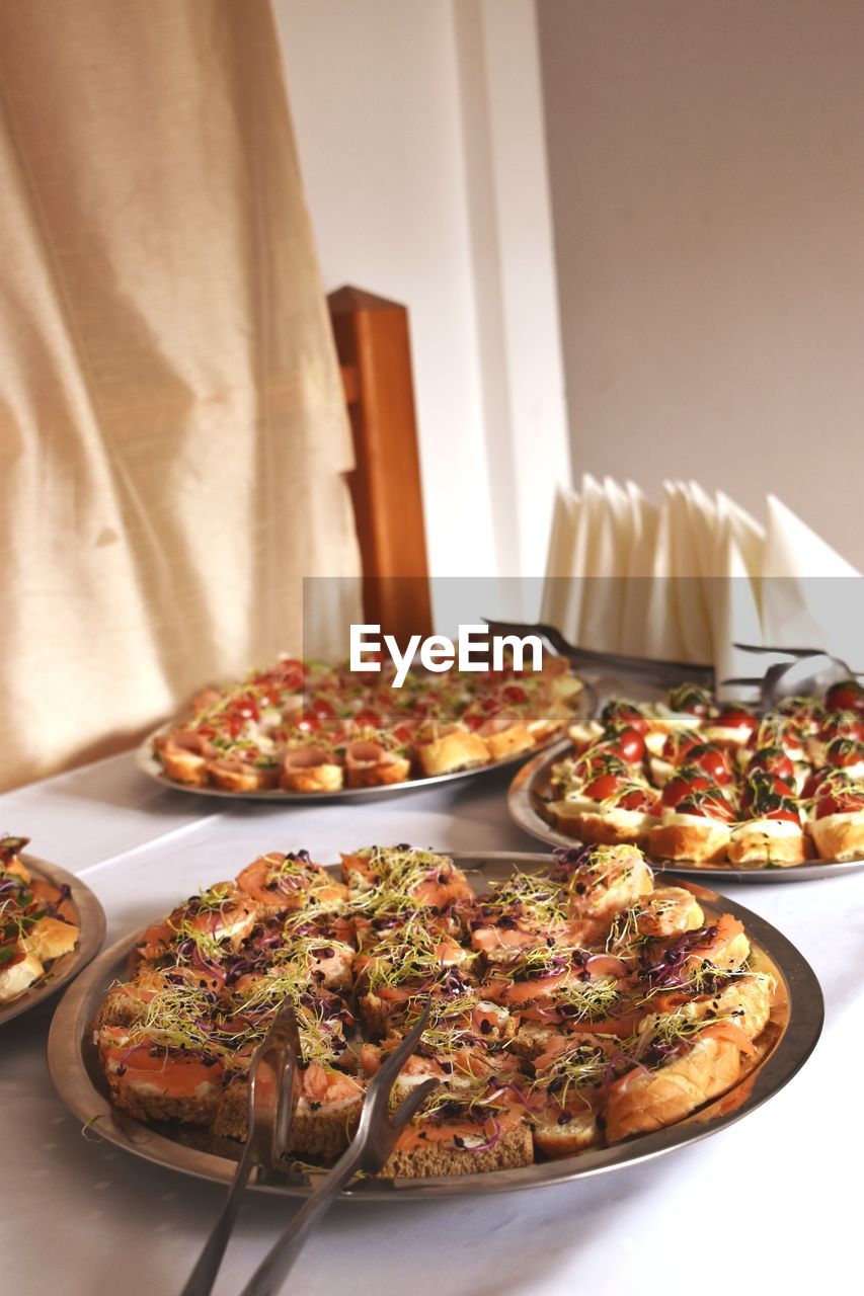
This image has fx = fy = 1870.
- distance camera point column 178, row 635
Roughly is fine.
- 155 centimeters
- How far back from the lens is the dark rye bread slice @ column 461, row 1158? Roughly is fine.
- 78 centimeters
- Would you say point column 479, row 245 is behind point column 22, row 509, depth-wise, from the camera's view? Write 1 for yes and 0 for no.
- 1
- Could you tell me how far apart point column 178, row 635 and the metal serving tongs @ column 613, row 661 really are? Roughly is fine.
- 36 centimeters
